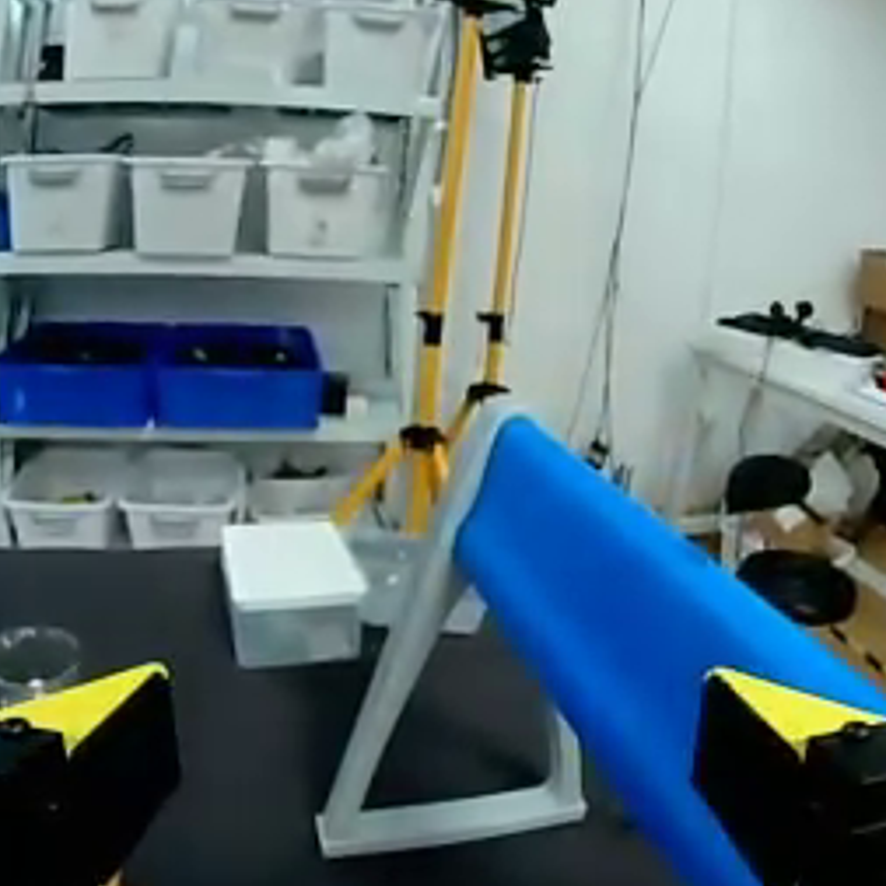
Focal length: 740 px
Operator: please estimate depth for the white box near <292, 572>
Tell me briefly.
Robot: Roughly 56.8 centimetres.
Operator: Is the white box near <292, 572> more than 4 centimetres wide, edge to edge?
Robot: Yes
